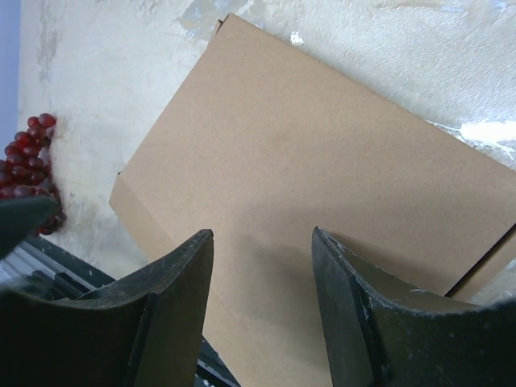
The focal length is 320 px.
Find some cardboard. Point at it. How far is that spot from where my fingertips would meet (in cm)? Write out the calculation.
Where the fingertips would meet: at (261, 236), depth ≈ 14.9 cm
Cardboard: at (269, 148), depth ≈ 17.0 cm
Ahead = object depth - fingertip depth = 17.0 - 14.9 = 2.1 cm
Right of the fingertips ≈ 0.4 cm
Down from the fingertips ≈ -4.5 cm
Total distance = √(ahead² + right² + down²) = √(2.1² + 0.4² + (-4.5)²) = 5.0 cm
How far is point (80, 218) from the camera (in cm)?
41.8
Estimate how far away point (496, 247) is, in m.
0.12
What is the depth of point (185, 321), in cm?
9.8
